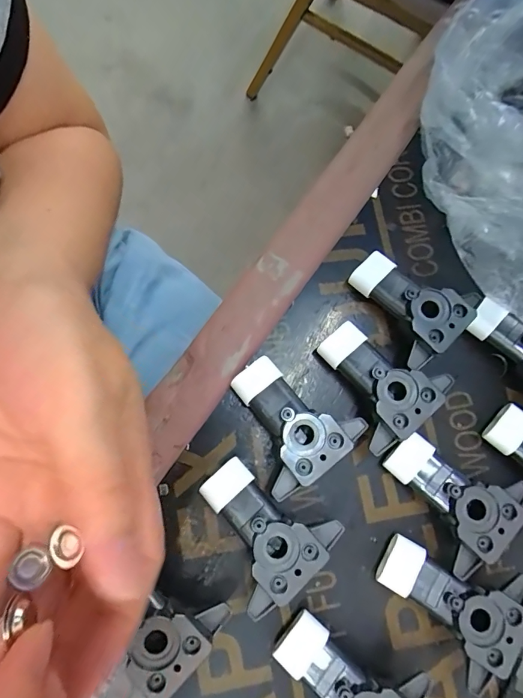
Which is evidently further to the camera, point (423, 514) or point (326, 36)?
point (326, 36)

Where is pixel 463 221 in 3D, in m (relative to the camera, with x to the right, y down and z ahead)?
(0.106, -0.067, 0.213)

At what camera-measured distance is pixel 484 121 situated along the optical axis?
8.12 inches

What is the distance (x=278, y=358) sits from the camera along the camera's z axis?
0.754 ft

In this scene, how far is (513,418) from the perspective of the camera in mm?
222

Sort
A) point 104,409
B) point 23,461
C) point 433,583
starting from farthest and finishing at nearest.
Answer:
point 433,583 → point 23,461 → point 104,409

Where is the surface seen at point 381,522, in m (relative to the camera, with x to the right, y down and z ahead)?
(0.064, 0.093, 0.216)

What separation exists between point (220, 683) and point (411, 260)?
9.92 inches

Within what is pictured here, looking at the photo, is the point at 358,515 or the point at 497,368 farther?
the point at 497,368

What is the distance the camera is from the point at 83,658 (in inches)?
4.93

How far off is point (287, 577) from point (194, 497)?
6.1 cm

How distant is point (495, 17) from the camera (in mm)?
218

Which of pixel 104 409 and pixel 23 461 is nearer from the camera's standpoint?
pixel 104 409

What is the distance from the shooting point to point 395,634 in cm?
20.7

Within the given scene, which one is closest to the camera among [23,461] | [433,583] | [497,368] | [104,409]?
[104,409]

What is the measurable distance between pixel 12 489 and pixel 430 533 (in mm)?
202

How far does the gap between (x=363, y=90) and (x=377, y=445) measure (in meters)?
1.28

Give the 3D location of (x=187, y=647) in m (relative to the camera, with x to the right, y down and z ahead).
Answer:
(-0.033, 0.131, 0.175)

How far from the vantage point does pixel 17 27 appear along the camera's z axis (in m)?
0.21

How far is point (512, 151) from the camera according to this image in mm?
208

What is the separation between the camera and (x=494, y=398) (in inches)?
9.33

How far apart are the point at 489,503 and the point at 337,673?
108 mm

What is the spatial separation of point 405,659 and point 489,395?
0.15 meters
